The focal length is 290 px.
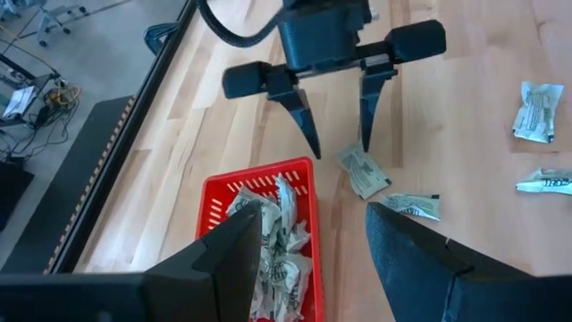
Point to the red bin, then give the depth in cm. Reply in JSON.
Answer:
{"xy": [213, 207], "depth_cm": 28.6}

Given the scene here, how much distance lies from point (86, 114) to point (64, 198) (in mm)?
792

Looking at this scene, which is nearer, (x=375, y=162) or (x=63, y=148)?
(x=375, y=162)

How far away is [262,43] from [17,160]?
2824mm

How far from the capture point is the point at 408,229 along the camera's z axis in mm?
80

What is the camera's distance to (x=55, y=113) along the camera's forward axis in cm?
252.8

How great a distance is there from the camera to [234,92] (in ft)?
0.850

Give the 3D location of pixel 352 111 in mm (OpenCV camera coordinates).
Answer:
(74, -60, 333)

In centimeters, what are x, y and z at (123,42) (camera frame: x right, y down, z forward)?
(-155.5, -114.5, 270.8)

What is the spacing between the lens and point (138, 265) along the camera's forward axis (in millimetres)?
340

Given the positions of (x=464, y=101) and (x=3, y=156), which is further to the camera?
(x=3, y=156)

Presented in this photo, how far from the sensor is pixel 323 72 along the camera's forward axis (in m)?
0.255

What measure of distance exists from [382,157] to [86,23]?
4157mm

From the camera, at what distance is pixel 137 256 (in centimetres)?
34.8

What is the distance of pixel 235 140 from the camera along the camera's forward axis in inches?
14.95

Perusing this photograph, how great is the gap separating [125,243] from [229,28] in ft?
1.281

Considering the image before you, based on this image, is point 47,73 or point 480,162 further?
point 47,73

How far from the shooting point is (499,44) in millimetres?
304
